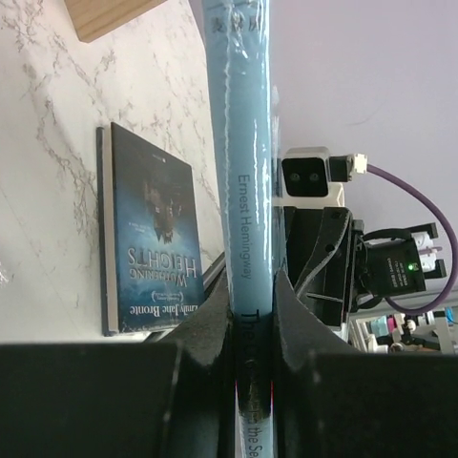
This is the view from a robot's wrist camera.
How long is the dark blue book at pixel (150, 243) physically, in centimeters? Roughly is fine. Reply in plain English. Judging from the image, the dark blue book at pixel (150, 243) is about 22 cm long.
I want to know how far the dark blue book at pixel (150, 243) is from the camera. (in centimeters) Roughly is fine. Reply in plain English. The camera sees the dark blue book at pixel (150, 243) at a depth of 40 cm.
